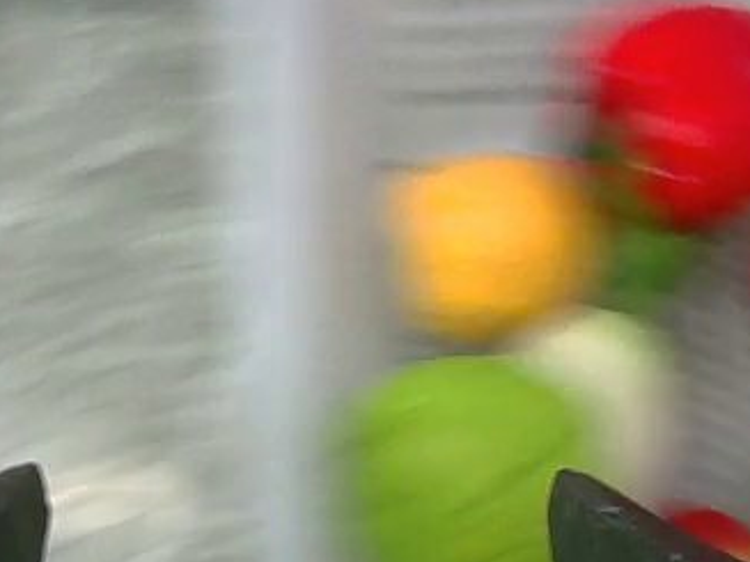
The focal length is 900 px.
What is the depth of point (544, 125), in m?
0.335
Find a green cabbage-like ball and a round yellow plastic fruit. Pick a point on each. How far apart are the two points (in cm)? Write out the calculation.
Green cabbage-like ball: at (457, 443), depth ≈ 21.3 cm
Round yellow plastic fruit: at (498, 232), depth ≈ 26.9 cm
Difference in the image plane ≈ 6.3 cm
Depth difference = 26.9 − 21.3 = 5.6 cm
Total distance = √(difference in the image plane² + depth difference²) = √(6.3² + 5.6²) = 8.4 cm
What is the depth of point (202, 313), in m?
0.329
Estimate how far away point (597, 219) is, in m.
0.286
